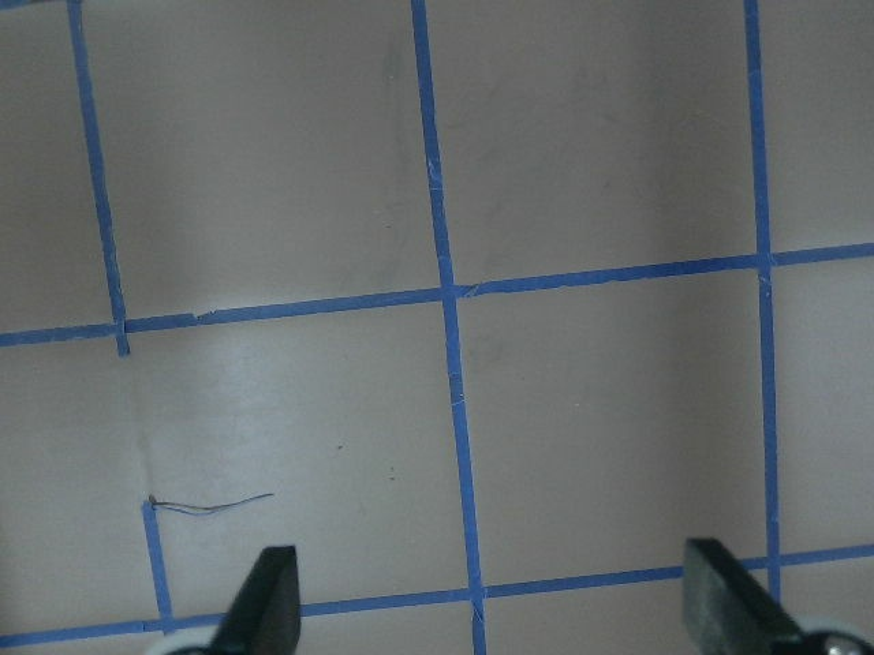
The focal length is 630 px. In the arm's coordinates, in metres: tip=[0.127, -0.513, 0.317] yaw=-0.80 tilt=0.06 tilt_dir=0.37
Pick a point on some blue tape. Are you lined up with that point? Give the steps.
Blue tape: pixel (89, 128)
Where the gripper would land: (450, 382)
Gap right in the picture ≈ -0.257 m
Gap up in the picture ≈ 0.194 m
Picture right, in the arm's axes = (cos(yaw), sin(yaw)) = (cos(-0.80), sin(-0.80)) = (0.697, -0.717)
Picture up, in the arm's axes = (-sin(yaw), cos(yaw)) = (0.717, 0.697)
Move = gap right × picture right + gap up × picture up = -0.257 × (0.697, -0.717) + 0.194 × (0.717, 0.697) = (-0.040, 0.319) m
Goal = tip + move = (0.127, -0.513) + (-0.040, 0.319) = (0.087, -0.194) m
Length of the move = √((-0.040)² + 0.319²) = 0.321 m
Lined up (within 0.02 m)? 0.321 ≥ 0.02, so no
